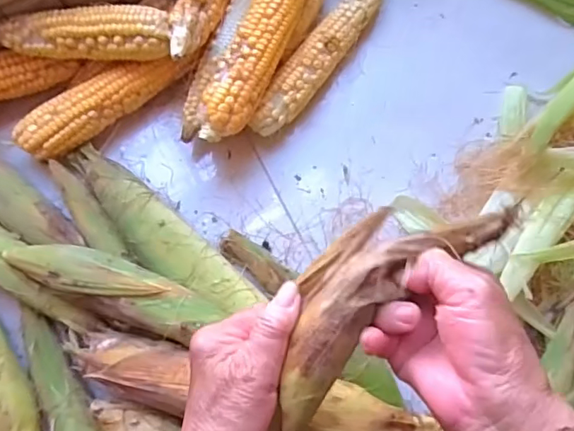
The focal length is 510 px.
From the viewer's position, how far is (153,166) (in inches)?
19.88

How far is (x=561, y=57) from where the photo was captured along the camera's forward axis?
52.1 cm

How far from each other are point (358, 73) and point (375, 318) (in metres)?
0.310

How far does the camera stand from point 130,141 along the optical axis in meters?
0.506

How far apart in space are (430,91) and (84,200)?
1.166 feet

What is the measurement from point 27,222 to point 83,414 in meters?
0.168

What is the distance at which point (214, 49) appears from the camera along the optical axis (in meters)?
0.484

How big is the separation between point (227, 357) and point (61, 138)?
0.290m

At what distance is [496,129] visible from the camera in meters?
0.513

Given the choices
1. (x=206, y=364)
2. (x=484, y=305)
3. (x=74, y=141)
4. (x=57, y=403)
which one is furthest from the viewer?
(x=74, y=141)

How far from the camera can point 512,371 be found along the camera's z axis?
245mm

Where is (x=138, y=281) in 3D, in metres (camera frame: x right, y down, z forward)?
(-0.114, 0.051, 0.402)

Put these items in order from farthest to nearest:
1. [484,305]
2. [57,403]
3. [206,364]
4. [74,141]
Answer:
[74,141] > [57,403] > [206,364] > [484,305]

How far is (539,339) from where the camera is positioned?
449mm

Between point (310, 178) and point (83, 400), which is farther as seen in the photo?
point (310, 178)

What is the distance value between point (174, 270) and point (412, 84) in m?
0.304

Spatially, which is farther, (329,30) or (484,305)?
(329,30)

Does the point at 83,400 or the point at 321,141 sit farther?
the point at 321,141

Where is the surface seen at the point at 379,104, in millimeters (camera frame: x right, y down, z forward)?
(94, -113, 519)

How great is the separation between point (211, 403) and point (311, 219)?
0.797 feet

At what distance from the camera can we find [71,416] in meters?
0.413

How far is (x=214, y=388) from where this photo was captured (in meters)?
0.282

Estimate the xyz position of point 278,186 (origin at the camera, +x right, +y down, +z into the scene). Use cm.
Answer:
(-0.8, -2.8, 50.2)
